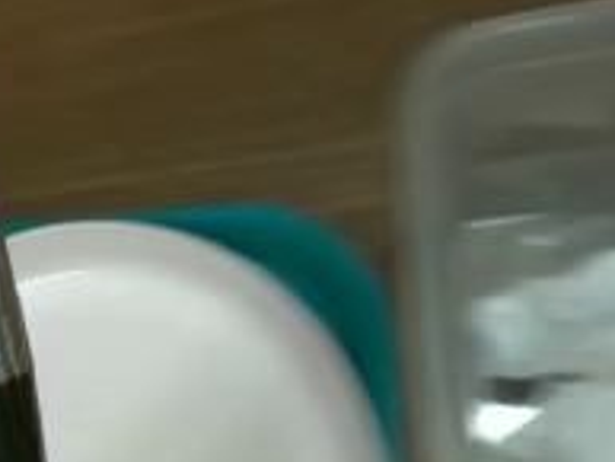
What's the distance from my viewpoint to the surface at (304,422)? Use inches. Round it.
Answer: About 12 in
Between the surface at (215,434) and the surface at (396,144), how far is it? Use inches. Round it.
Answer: About 4 in
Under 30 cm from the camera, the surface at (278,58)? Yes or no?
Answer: No
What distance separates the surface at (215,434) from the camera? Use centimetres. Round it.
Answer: About 32 cm
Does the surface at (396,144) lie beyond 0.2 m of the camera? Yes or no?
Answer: Yes
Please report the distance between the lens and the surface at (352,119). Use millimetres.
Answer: About 364 mm
